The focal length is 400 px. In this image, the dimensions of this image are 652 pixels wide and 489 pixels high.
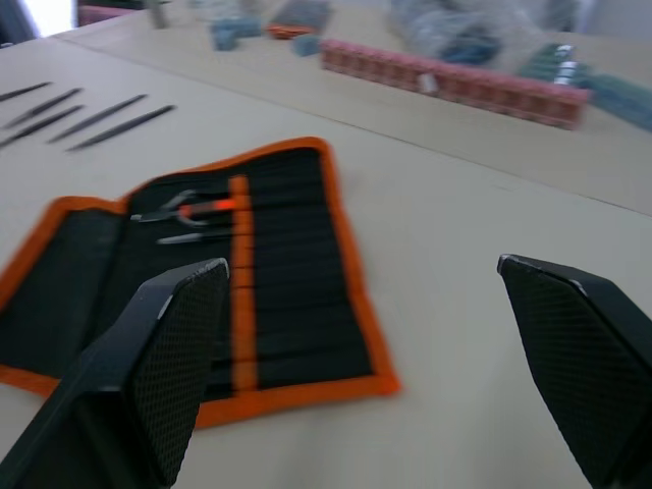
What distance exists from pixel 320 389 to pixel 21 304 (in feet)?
0.571

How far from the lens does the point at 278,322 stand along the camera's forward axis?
0.659ft

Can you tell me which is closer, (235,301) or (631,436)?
(631,436)

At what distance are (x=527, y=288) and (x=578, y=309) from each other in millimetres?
20

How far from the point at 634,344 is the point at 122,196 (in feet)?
1.015

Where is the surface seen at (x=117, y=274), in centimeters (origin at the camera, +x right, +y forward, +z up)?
(-12.2, 23.3, -2.0)

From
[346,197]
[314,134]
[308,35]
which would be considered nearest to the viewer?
[346,197]

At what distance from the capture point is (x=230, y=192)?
0.928 feet

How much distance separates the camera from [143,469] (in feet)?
0.200

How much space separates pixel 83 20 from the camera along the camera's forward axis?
888mm

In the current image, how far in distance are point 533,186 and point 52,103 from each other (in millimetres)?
500

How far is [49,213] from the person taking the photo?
0.264 meters

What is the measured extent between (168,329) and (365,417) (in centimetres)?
11.8

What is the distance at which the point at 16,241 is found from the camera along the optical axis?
261mm

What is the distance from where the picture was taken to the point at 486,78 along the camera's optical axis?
362mm

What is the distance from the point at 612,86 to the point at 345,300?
341 millimetres

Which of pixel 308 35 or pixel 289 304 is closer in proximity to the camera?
pixel 289 304

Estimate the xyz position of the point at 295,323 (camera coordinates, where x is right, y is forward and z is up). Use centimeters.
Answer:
(-1.5, 20.0, -4.1)

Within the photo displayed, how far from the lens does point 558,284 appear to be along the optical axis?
76 millimetres

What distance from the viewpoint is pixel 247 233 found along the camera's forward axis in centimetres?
25.2

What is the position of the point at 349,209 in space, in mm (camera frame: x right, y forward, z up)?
(16, 263, 21)

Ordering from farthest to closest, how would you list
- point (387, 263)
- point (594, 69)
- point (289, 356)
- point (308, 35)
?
point (308, 35), point (594, 69), point (387, 263), point (289, 356)

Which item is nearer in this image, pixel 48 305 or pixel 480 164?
pixel 48 305
